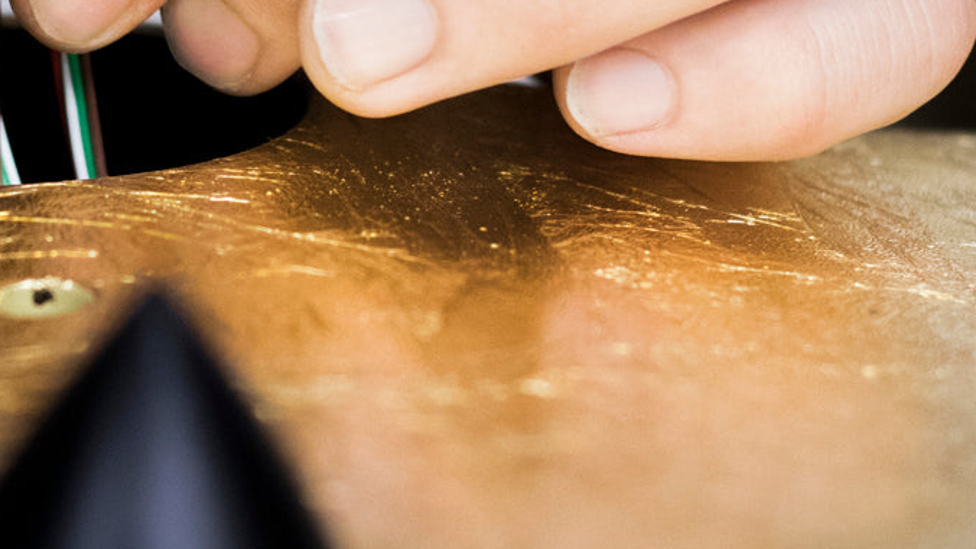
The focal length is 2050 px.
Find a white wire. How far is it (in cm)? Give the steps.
Location: (74, 117)
Edge pixels: (62, 51), (84, 178)
Apparent span = sqrt((84 - 62)**2 + (178 - 51)**2) = 129 px
Actual span ~ 1.6 cm
Depth = focal length * actual span / apparent span = 2050 * 1.6 / 129 = 25.4 cm
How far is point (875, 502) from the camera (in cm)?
17.5
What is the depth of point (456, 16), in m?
0.223
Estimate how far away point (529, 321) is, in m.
0.200
